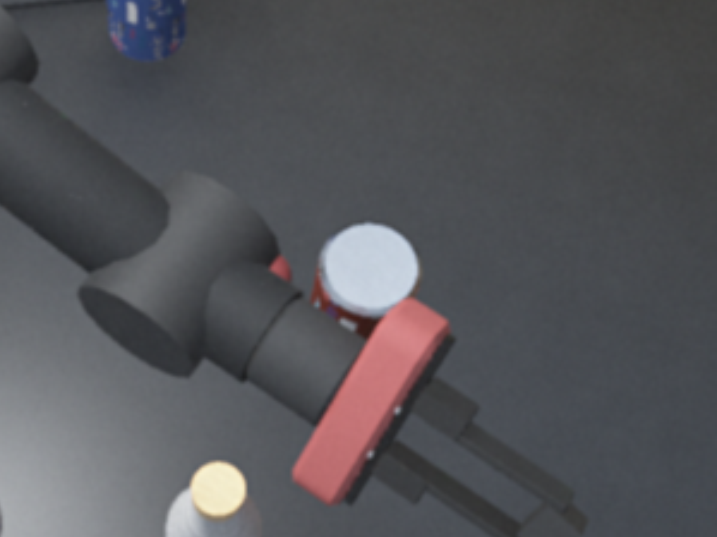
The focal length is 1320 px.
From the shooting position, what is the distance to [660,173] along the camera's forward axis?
1.14m

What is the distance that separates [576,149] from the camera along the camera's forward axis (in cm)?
114.2

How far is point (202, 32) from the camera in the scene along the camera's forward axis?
1146 millimetres

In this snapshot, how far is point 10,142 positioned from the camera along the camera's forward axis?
74.4 centimetres
